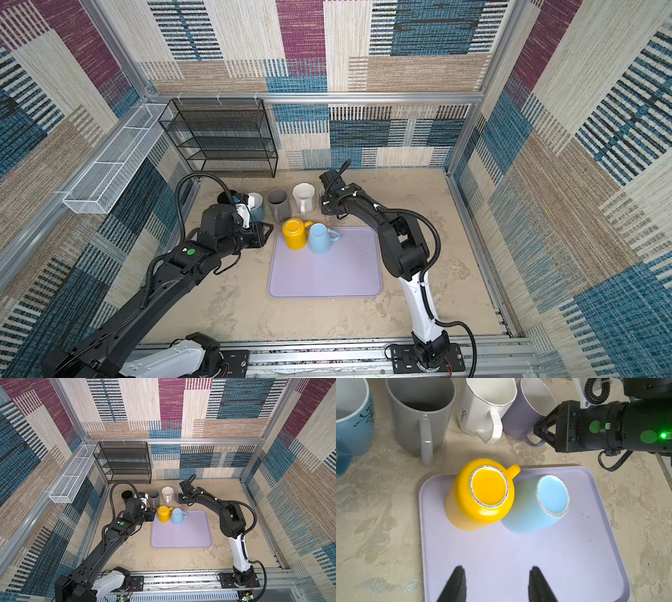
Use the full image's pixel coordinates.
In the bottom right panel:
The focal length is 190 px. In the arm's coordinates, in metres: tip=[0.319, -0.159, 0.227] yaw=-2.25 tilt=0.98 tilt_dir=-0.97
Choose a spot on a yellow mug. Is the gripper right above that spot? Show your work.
Yellow mug: at (487, 488)
Spot straight below the gripper: (444, 573)
Offset right in the picture ≈ 0.026 m
Offset up in the picture ≈ 0.088 m
Picture right, in the arm's axes = (cos(yaw), sin(yaw)) = (cos(-2.25), sin(-2.25)) = (-0.628, -0.778)
Picture up, in the arm's axes = (-sin(yaw), cos(yaw)) = (0.778, -0.628)
Move = offset right · picture right + offset up · picture up = 0.026 · (-0.628, -0.778) + 0.088 · (0.778, -0.628) = (0.052, -0.075) m
Goal = tip + move = (0.319, -0.159) + (0.052, -0.075) = (0.371, -0.234) m
Distance to move = √(0.052² + (-0.075)²) = 0.091 m
Lined up (within 0.02 m)? 0.091 ≥ 0.02, so no
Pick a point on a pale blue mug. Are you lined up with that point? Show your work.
Pale blue mug: at (536, 506)
Spot straight below the gripper: (444, 573)
Offset right in the picture ≈ 0.095 m
Offset up in the picture ≈ 0.074 m
Picture right, in the arm's axes = (cos(yaw), sin(yaw)) = (cos(-2.25), sin(-2.25)) = (-0.628, -0.778)
Picture up, in the arm's axes = (-sin(yaw), cos(yaw)) = (0.778, -0.628)
Move = offset right · picture right + offset up · picture up = 0.095 · (-0.628, -0.778) + 0.074 · (0.778, -0.628) = (-0.002, -0.120) m
Goal = tip + move = (0.319, -0.159) + (-0.002, -0.120) = (0.317, -0.279) m
Distance to move = √((-0.002)² + (-0.120)²) = 0.120 m
Lined up (within 0.02 m)? 0.120 ≥ 0.02, so no
